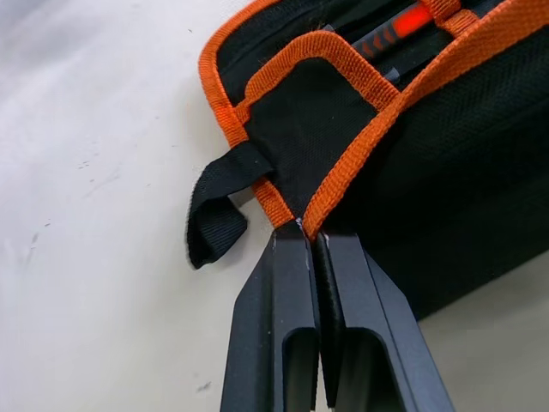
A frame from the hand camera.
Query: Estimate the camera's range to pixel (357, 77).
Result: About 11.4 cm
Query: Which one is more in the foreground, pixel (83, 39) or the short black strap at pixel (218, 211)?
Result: The short black strap at pixel (218, 211)
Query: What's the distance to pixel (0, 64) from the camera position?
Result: About 24.6 cm
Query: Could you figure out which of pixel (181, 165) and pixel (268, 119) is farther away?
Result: Pixel (181, 165)
